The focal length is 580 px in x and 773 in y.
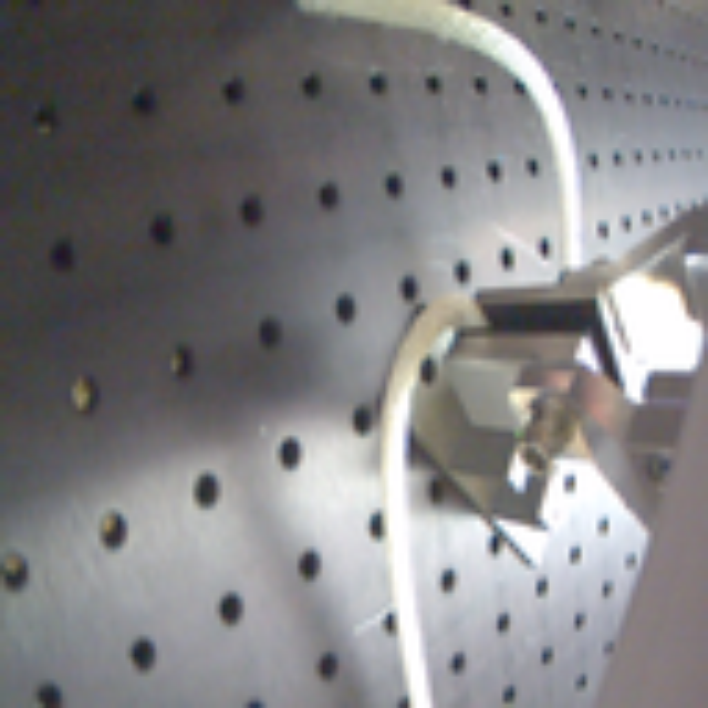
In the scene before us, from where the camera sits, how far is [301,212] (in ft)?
0.517

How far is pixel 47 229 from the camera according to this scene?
0.392ft

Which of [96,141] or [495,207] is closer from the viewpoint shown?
[96,141]

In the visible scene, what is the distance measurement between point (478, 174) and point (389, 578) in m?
0.108

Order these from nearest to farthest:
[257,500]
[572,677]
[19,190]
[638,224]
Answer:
[19,190]
[257,500]
[572,677]
[638,224]

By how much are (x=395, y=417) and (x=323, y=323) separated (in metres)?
0.029

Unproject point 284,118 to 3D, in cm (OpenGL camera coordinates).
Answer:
(-1.8, 4.9, -15.5)

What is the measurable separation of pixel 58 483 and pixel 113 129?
0.064 metres

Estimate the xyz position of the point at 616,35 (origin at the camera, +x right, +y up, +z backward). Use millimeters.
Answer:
(142, 126, -271)

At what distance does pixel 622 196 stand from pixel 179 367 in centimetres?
22.0

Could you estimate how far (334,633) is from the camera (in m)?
0.161

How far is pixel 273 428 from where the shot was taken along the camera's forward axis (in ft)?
0.497

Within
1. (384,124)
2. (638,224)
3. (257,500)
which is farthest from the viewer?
(638,224)

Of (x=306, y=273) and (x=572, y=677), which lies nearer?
(x=306, y=273)

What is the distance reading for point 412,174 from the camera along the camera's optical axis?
18.1 cm

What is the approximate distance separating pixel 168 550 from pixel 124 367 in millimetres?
35

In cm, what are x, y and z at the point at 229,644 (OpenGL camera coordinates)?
(-3.1, -5.7, -14.2)

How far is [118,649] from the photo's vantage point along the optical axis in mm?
126

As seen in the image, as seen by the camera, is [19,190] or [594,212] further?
[594,212]

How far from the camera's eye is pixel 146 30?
0.133m

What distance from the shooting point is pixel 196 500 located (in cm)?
14.7

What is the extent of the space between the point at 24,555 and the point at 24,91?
8.0cm

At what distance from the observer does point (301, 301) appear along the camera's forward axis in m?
0.157
